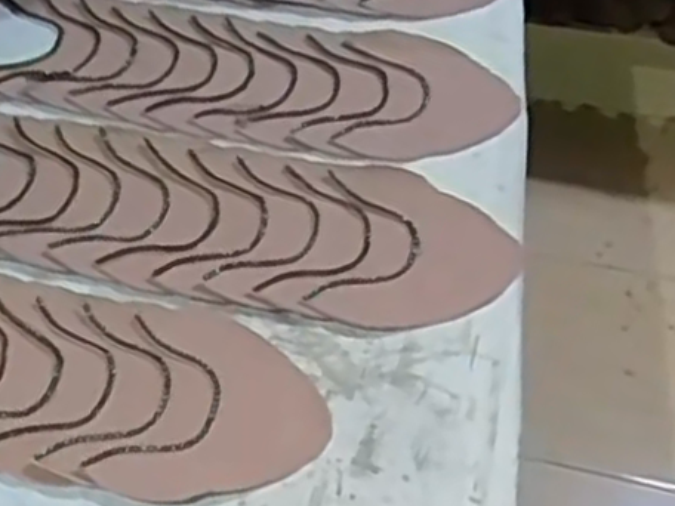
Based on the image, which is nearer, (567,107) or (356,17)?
(356,17)

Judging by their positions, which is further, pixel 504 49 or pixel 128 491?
pixel 504 49

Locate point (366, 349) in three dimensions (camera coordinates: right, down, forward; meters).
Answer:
(0.022, 0.076, 0.783)

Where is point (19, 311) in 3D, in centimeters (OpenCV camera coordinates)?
(-25.9, 4.8, 78.9)

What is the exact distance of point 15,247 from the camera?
82.9 cm

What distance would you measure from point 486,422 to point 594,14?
129.8 cm

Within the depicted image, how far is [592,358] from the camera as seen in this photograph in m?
1.693

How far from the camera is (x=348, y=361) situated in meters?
0.776

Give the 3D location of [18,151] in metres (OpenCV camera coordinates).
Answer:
(-0.295, -0.094, 0.891)

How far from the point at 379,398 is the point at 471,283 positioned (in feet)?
0.454

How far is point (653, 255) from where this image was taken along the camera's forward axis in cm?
180.1

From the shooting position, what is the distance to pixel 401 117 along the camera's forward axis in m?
0.919

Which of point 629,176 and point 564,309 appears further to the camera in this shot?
point 629,176

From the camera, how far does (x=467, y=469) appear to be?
715 mm

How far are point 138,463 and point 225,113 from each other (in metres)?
0.361

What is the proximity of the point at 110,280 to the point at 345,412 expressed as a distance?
0.227m

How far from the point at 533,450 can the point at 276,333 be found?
36.04 inches

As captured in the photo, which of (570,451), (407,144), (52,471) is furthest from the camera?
(570,451)

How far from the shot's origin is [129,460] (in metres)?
0.714

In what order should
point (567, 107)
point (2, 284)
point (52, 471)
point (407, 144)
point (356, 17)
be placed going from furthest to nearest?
point (567, 107)
point (356, 17)
point (407, 144)
point (2, 284)
point (52, 471)

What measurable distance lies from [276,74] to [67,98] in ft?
0.672

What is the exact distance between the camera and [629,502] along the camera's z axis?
5.195 feet

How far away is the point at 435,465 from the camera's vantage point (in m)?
0.719
